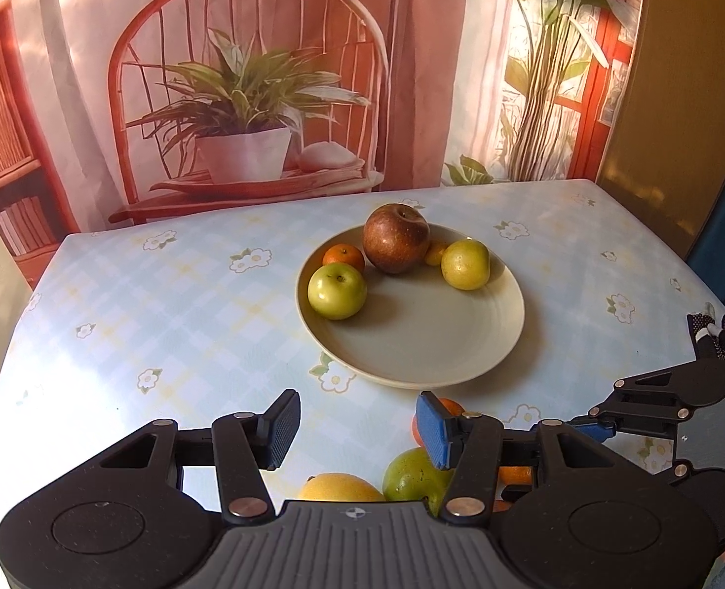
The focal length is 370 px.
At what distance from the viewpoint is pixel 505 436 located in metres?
0.096

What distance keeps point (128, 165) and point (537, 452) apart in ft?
1.992

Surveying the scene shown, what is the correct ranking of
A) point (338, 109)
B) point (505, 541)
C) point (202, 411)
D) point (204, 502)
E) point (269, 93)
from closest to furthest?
point (505, 541)
point (204, 502)
point (202, 411)
point (269, 93)
point (338, 109)

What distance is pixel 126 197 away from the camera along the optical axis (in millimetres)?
500

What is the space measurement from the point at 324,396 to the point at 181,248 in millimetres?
252

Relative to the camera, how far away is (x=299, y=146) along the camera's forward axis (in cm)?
51.4

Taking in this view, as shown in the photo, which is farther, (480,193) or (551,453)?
(480,193)

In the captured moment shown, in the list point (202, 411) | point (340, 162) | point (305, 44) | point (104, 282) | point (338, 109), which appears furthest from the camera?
point (340, 162)

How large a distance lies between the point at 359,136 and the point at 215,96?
0.222 metres

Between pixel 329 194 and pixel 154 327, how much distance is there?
0.367 meters

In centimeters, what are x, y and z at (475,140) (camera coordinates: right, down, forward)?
(19.6, -26.9, 58.3)

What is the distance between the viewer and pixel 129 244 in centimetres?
39.6

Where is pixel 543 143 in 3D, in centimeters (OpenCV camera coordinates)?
(34.2, -28.9, 59.9)

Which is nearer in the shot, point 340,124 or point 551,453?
point 551,453

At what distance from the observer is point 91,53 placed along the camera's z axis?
0.315 m

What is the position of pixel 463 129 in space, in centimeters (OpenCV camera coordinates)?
(17.1, -27.9, 56.6)

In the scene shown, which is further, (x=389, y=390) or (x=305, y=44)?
(x=305, y=44)

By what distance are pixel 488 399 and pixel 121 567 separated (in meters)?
0.268

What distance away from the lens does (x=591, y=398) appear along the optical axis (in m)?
0.260

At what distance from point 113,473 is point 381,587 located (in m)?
0.060

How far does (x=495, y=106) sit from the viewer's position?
0.538m

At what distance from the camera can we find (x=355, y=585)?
0.039 meters

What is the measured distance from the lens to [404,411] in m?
0.257
